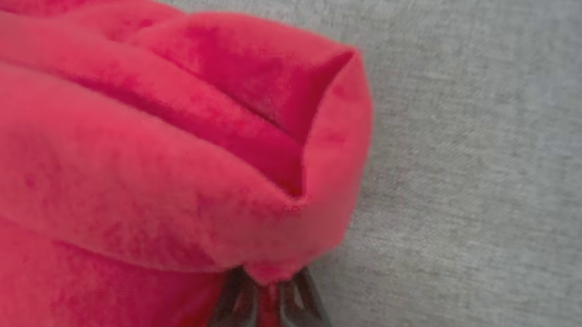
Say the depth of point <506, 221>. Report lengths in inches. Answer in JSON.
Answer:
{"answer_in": 3.7}
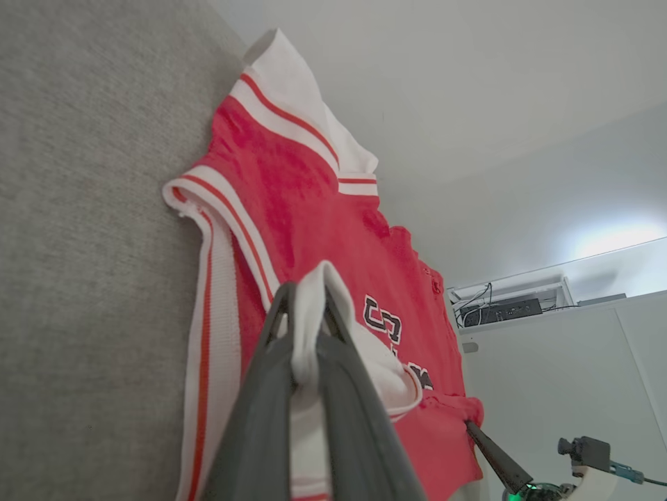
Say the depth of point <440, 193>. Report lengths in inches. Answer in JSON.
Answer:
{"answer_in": 28.9}
